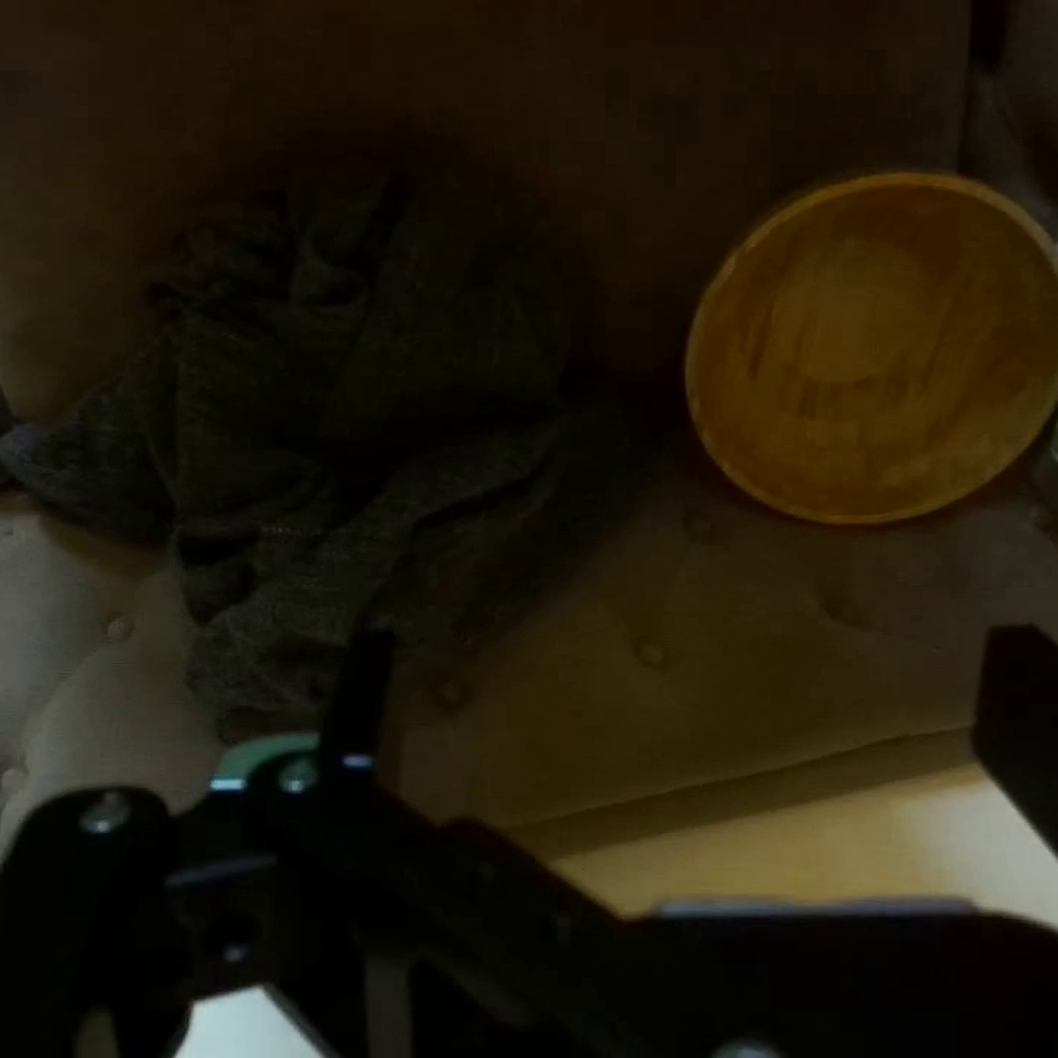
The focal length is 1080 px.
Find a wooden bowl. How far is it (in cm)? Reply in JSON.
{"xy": [882, 332], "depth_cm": 84.1}
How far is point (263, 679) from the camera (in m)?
0.809
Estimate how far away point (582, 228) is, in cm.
84.6
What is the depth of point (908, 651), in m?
0.818
